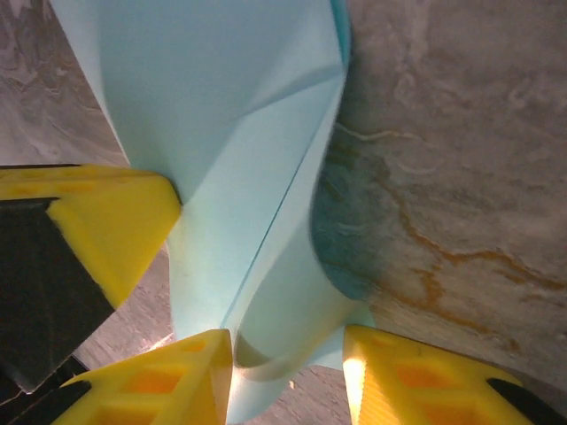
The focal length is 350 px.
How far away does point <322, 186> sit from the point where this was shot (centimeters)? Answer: Somewhere near 8.1 centimeters.
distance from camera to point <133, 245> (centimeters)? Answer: 10.3 centimeters.
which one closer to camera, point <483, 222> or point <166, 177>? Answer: It looks like point <483, 222> is nearer.
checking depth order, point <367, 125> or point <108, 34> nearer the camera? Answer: I'd say point <367, 125>.
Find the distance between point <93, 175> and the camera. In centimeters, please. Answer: Maybe 11.2 centimeters.
